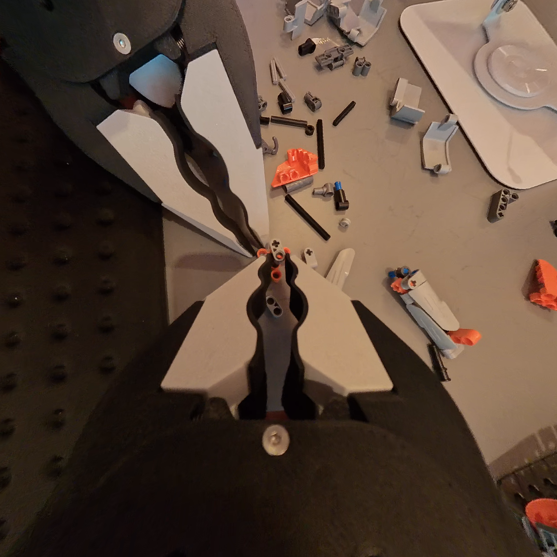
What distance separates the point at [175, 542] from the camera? 0.037 metres.
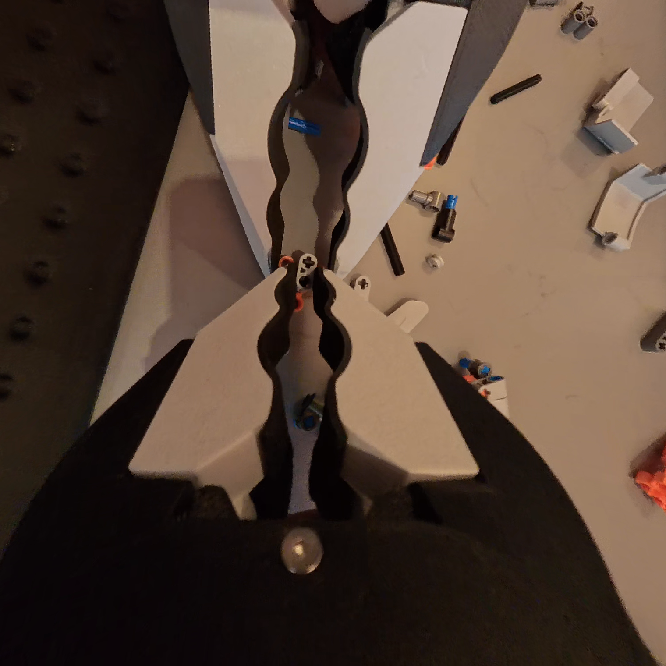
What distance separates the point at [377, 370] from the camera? 0.088 metres.
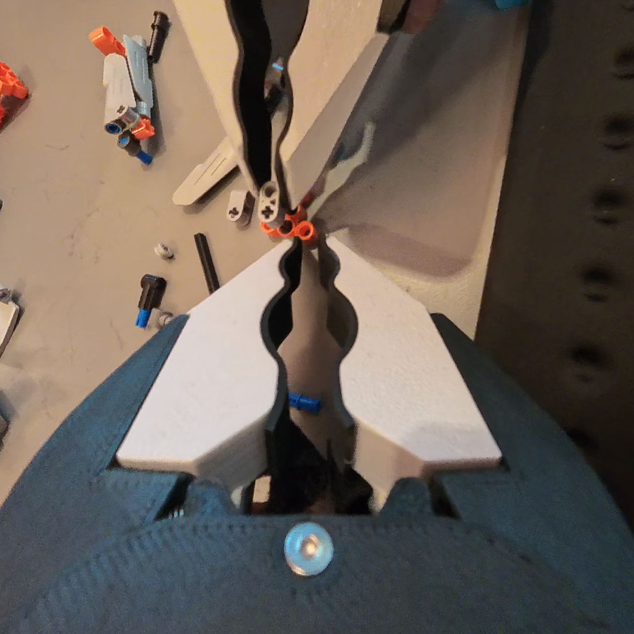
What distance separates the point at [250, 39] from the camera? 0.100 metres.
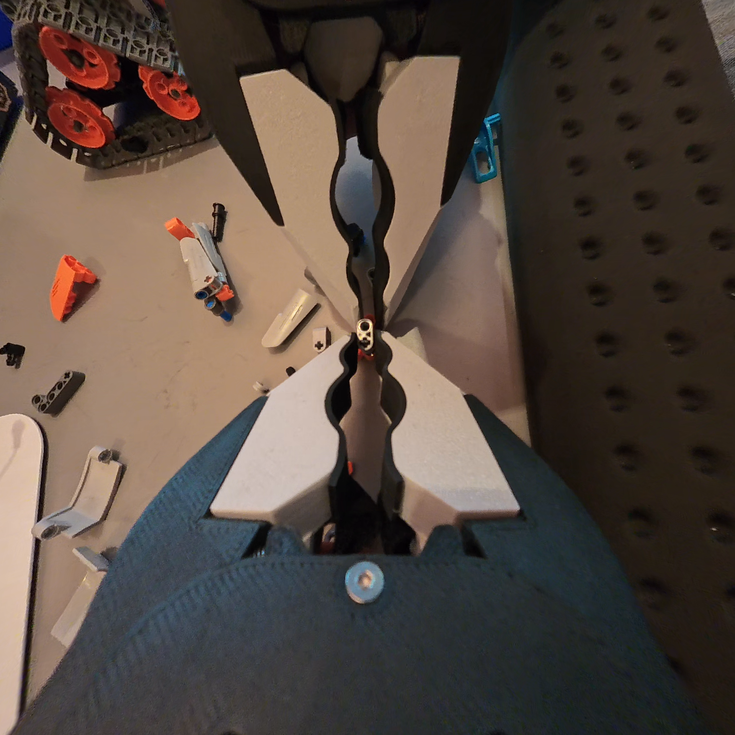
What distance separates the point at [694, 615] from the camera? 0.099 metres.
